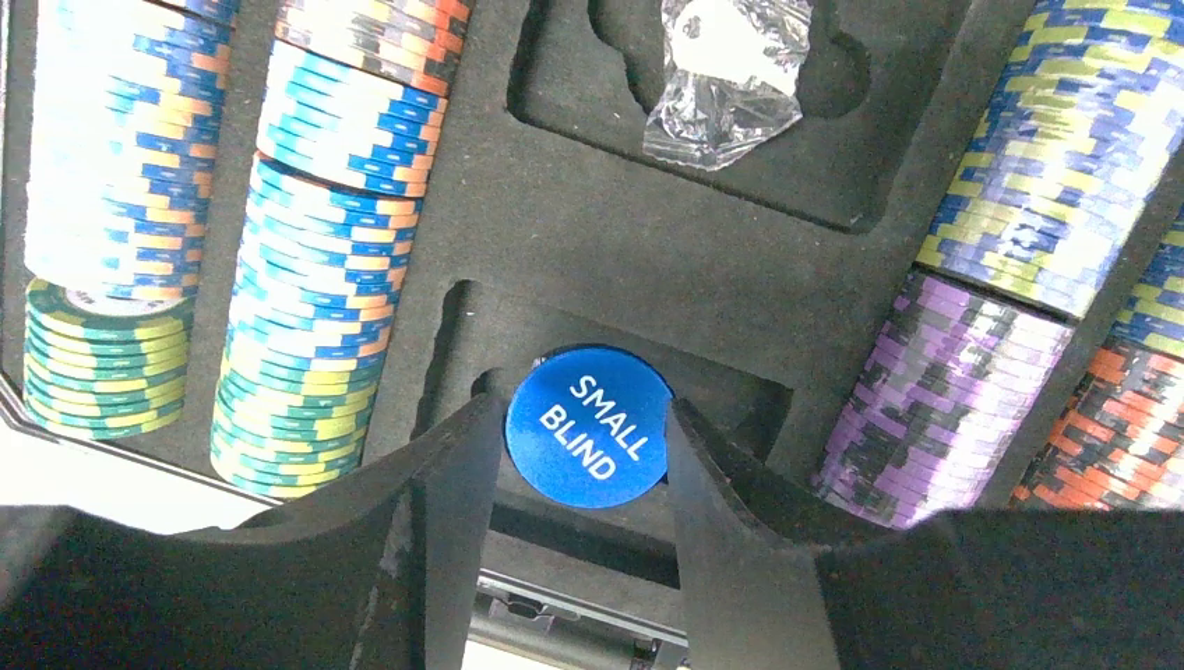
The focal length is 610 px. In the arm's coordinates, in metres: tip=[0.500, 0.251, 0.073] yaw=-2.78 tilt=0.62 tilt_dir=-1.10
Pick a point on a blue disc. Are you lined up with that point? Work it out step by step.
Blue disc: pixel (585, 419)
Spot straight below the gripper: (587, 384)
Offset right in the image ≈ -0.001 m
Offset up in the image ≈ -0.010 m
Image right, in the arm's axes = (cos(yaw), sin(yaw)) = (cos(-2.78), sin(-2.78)) = (-0.935, -0.354)
Image up, in the arm's axes = (-sin(yaw), cos(yaw)) = (0.354, -0.935)
Move = offset right × image right + offset up × image up = -0.001 × (-0.935, -0.354) + (-0.010) × (0.354, -0.935) = (-0.003, 0.010) m
Goal = tip + move = (0.500, 0.251) + (-0.003, 0.010) = (0.497, 0.261) m
Length of the move = √((-0.003)² + 0.010²) = 0.010 m
Lined up (within 0.02 m)? 0.010 < 0.02, so yes
